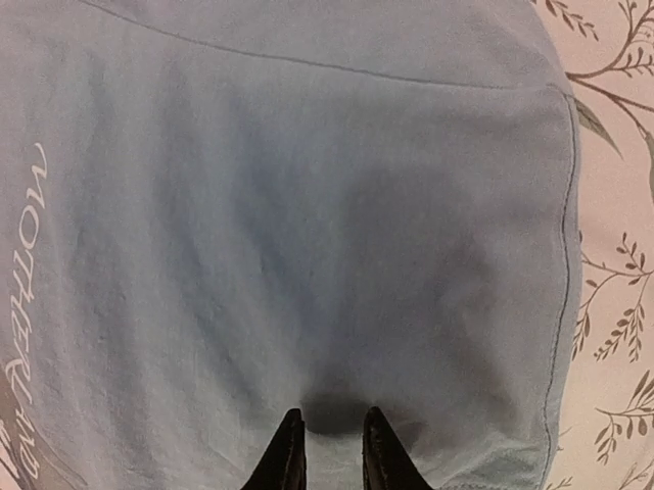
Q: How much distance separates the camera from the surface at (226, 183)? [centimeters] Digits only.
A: 9.4
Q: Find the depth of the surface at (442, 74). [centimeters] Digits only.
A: 8.8
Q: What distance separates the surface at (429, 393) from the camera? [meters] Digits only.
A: 0.097
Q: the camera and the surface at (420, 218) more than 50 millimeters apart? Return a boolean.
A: true
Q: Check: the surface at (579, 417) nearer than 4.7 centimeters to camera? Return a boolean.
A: false
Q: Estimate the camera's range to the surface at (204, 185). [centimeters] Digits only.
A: 9.4
